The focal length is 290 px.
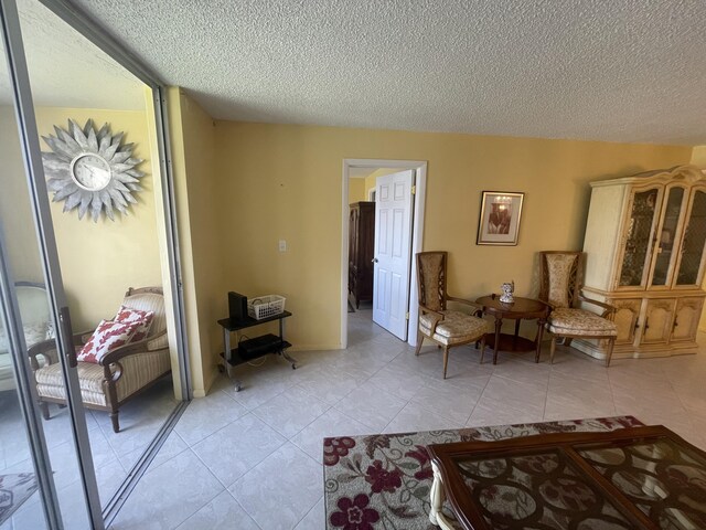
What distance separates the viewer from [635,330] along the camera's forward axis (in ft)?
10.4

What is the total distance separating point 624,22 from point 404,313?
280 centimetres

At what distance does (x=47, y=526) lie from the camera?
1105mm

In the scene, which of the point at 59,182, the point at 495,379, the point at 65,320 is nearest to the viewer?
the point at 65,320

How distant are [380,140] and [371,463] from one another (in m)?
2.75

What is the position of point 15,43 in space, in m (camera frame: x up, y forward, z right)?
(0.76, 1.00, -1.16)

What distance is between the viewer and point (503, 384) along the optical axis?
8.64 ft

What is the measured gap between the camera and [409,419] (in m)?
2.16

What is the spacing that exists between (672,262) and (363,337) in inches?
136

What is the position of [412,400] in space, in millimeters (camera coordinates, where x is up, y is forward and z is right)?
(-1116, 2391, 487)

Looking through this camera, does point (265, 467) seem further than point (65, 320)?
Yes

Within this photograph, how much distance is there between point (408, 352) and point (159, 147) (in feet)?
9.60

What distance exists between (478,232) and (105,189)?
358 cm

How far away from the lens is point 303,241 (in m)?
3.01

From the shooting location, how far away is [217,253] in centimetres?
277

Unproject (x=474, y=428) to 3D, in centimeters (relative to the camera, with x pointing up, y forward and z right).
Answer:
(-116, 205, 86)

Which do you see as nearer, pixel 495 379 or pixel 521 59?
pixel 521 59

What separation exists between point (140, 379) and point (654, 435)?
10.3 ft

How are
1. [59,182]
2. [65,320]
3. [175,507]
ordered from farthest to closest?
1. [59,182]
2. [175,507]
3. [65,320]

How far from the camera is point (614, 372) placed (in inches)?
113

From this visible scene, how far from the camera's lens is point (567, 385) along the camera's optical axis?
8.61 feet

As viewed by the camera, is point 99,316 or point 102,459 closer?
point 102,459

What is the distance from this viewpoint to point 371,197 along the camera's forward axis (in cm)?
523
